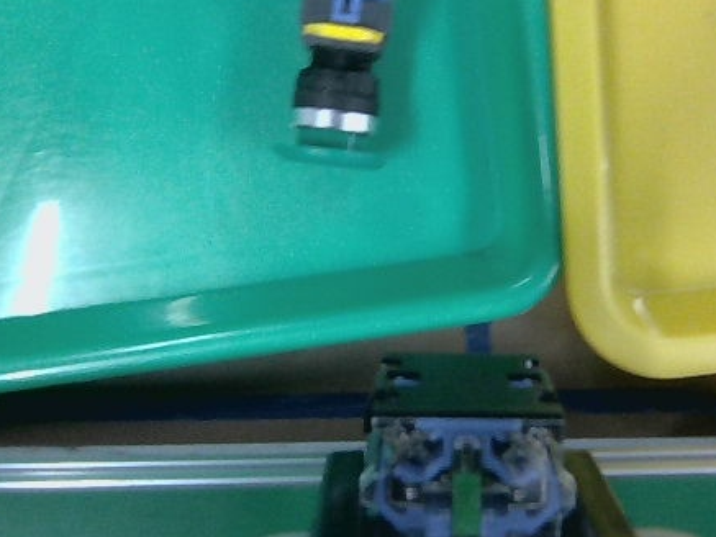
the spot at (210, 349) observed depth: 267 mm
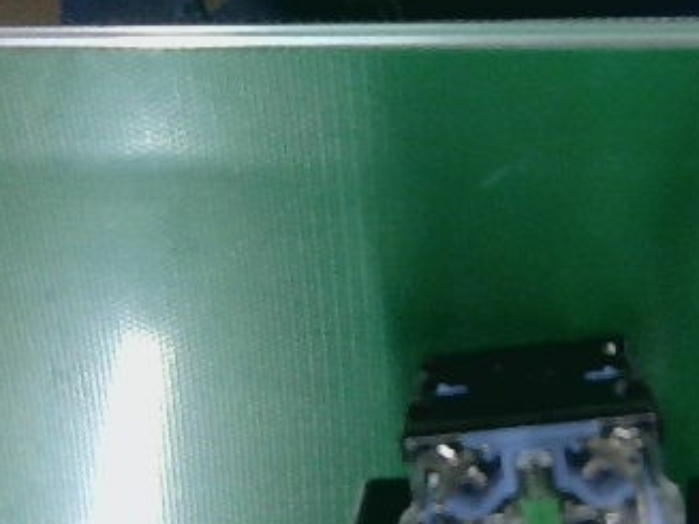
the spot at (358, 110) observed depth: 143 mm
